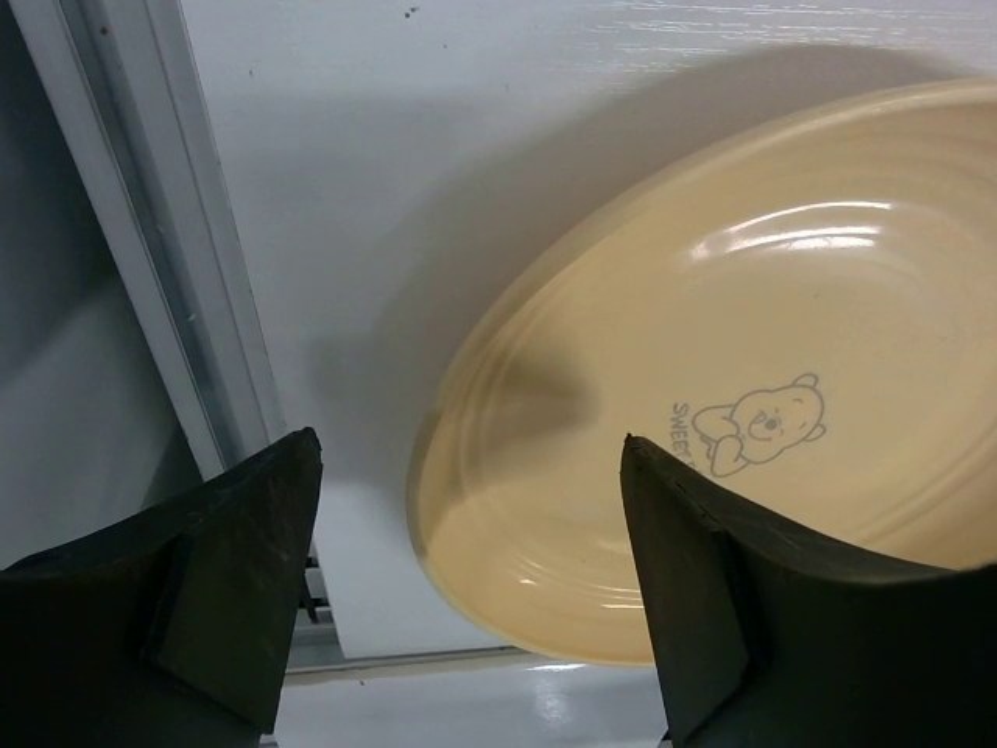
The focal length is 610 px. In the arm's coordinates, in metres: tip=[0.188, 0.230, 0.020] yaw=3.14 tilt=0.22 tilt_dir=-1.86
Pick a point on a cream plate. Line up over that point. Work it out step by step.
Cream plate: at (776, 310)
Where the gripper would land: (475, 422)
Offset right in the image ≈ 0.075 m
Offset up in the image ≈ 0.026 m
Image right, in the arm's axes = (cos(yaw), sin(yaw)) = (cos(3.14), sin(3.14)) = (-1.000, 0.002)
Image up, in the arm's axes = (-sin(yaw), cos(yaw)) = (-0.002, -1.000)
Move = offset right * image right + offset up * image up = 0.075 * (-1.000, 0.002) + 0.026 * (-0.002, -1.000) = (-0.075, -0.026) m
New position = tip + move = (0.188, 0.230) + (-0.075, -0.026) = (0.113, 0.204) m
Length of the move = sqrt((-0.075)^2 + (-0.026)^2) = 0.079 m
Lined up already (within 0.02 m)? 0.079 >= 0.02, so no
